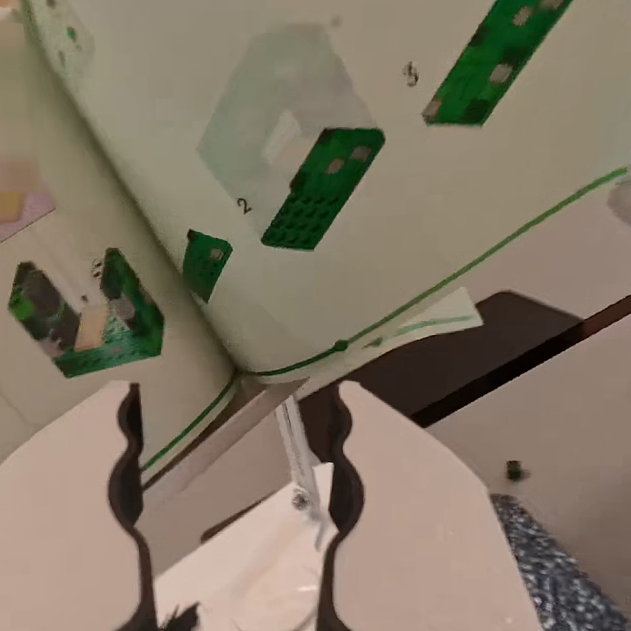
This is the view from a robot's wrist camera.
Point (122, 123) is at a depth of 21.9 cm.
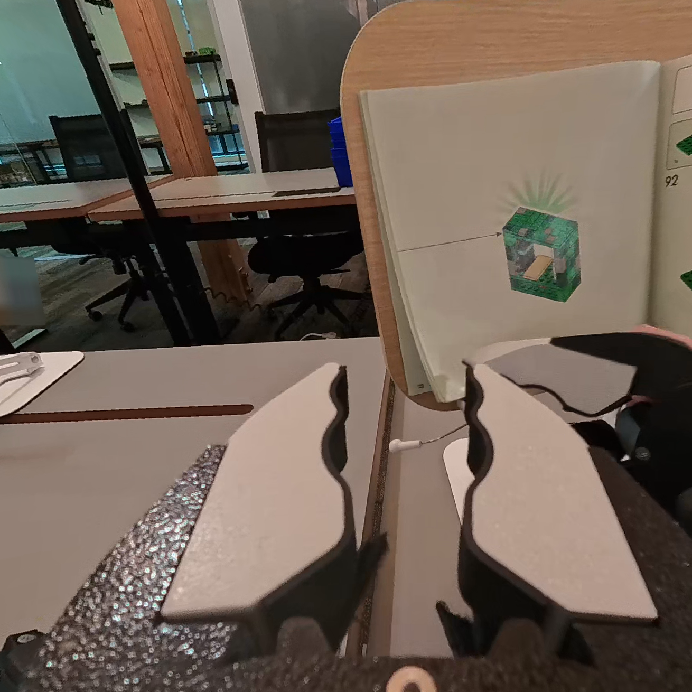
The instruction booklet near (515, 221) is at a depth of 26.5 cm.
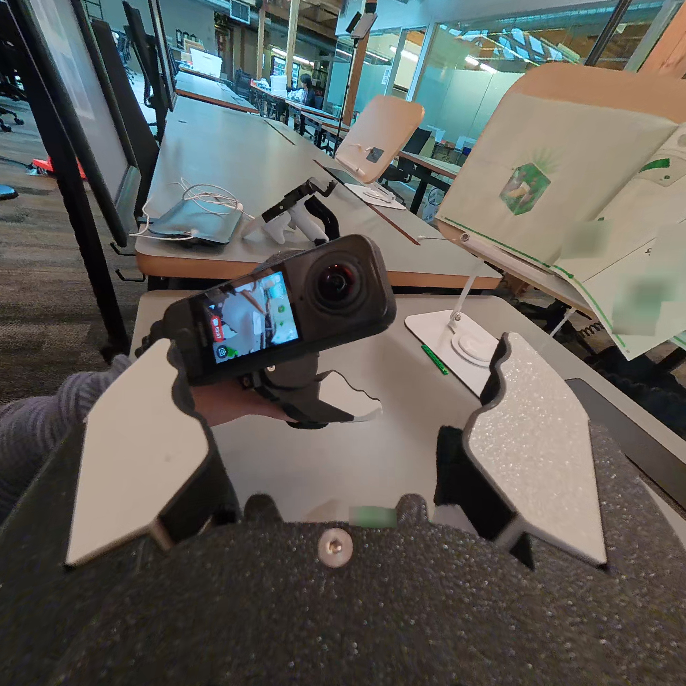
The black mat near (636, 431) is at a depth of 45.9 cm.
